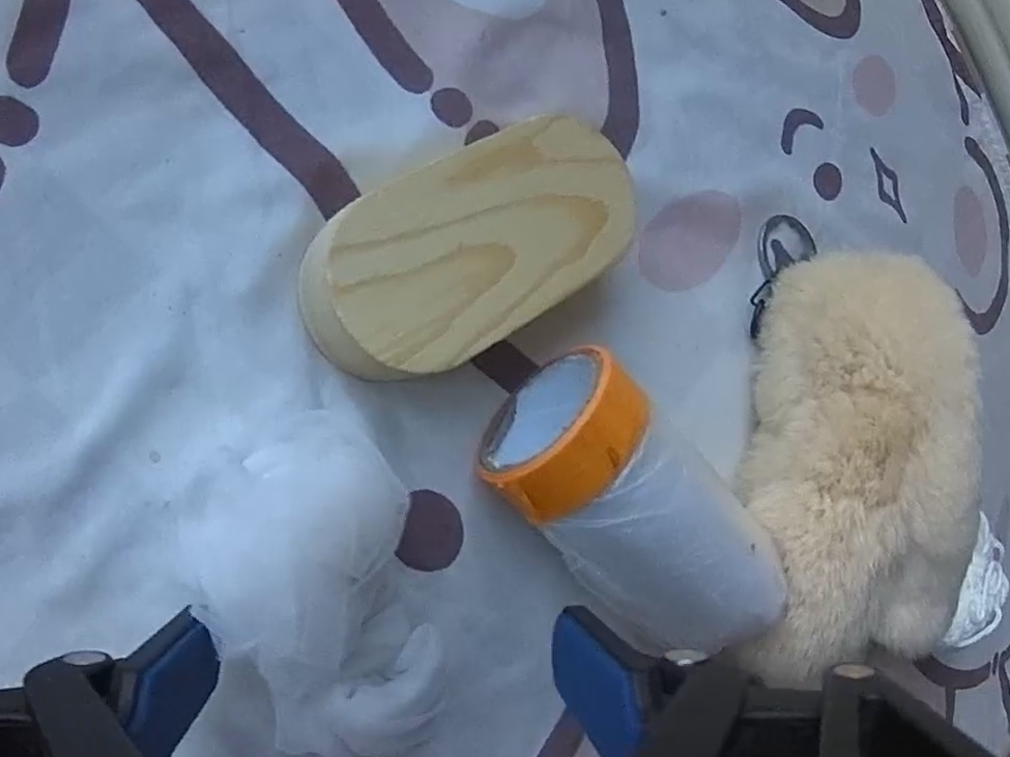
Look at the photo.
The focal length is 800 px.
With respect to the orange cap @ (590, 458), what is the relative position of the oval wooden block @ (468, 248) along the camera's left/right, up/down and forward/back axes? [millimetres] No need to be exact.
=> left by 26 mm, up by 49 mm, forward by 9 mm
Quick check: is the oval wooden block @ (468, 248) too wide for fingers that open to 80 mm?
=> no
